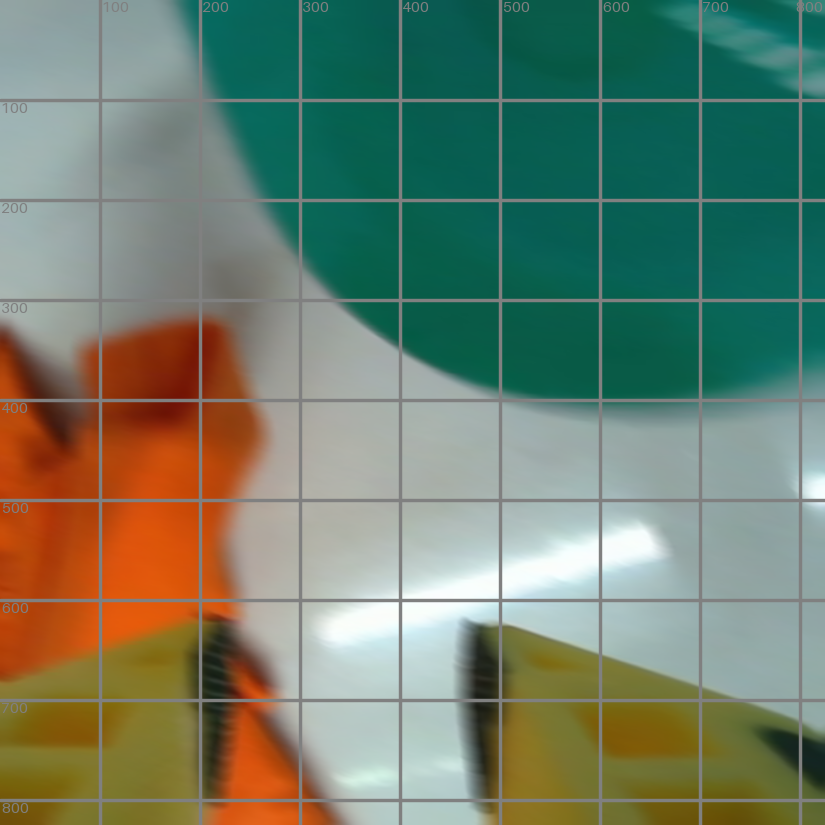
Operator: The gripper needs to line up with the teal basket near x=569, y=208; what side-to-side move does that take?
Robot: Around 0.048 m to the right.
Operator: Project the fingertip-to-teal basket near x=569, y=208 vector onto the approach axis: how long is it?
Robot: About 0.082 m along the axis.
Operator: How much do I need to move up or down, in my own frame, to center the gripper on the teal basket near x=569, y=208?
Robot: Around 0.046 m up, I think.
